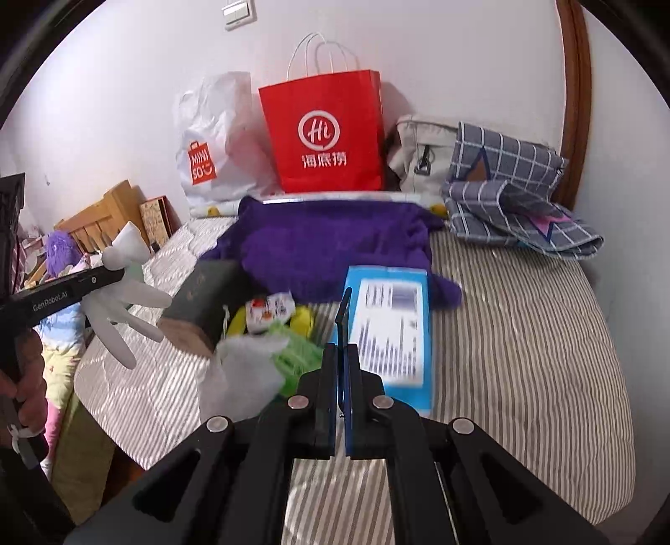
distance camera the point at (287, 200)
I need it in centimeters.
49.1 cm
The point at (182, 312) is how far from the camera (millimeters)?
261 mm
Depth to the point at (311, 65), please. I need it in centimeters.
42.7 cm
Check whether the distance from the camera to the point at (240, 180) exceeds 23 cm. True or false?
True
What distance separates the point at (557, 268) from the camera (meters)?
0.330 m
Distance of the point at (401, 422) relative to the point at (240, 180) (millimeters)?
579 mm
